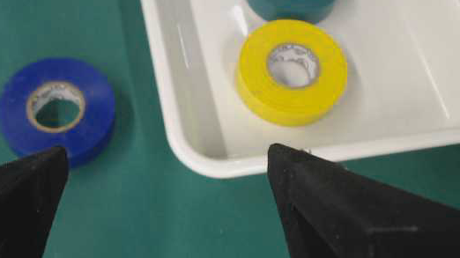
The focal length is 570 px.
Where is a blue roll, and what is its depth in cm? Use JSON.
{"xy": [49, 79], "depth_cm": 37.3}
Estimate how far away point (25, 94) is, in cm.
36.7
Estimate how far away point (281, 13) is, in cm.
40.9
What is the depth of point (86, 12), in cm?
41.9
